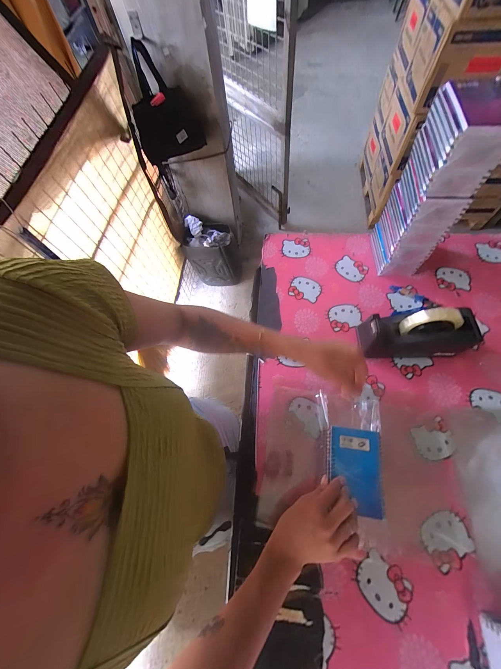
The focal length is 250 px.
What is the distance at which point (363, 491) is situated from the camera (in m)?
0.417

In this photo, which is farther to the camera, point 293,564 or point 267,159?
point 267,159

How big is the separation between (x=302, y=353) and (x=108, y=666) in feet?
1.090

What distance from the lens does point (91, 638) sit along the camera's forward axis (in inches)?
6.61

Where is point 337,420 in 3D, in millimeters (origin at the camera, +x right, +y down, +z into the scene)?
(180, 175, 520)

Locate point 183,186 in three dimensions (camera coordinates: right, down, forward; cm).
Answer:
(-37.5, -83.5, 141.8)

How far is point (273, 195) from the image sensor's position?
2018 millimetres

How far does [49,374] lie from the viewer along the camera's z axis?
0.618 ft

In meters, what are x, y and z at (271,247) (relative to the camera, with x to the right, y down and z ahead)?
(0.062, -0.255, 0.732)

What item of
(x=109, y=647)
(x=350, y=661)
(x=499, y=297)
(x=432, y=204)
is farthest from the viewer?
(x=499, y=297)

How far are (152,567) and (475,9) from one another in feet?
6.464

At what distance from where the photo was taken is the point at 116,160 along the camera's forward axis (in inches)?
37.48

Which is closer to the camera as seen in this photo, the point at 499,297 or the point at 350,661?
the point at 350,661

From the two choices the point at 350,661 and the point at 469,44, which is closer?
the point at 350,661

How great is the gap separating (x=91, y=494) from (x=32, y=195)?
0.827 meters

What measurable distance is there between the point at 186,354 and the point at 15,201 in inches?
41.49

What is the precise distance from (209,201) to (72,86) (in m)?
0.762

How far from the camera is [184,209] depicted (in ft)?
5.080

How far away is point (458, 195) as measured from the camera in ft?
1.480

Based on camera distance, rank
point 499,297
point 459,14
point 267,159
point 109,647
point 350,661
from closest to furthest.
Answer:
point 109,647, point 350,661, point 499,297, point 459,14, point 267,159

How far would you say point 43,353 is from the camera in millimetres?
189

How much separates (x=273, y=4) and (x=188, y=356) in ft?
6.164

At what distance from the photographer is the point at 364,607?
402 mm
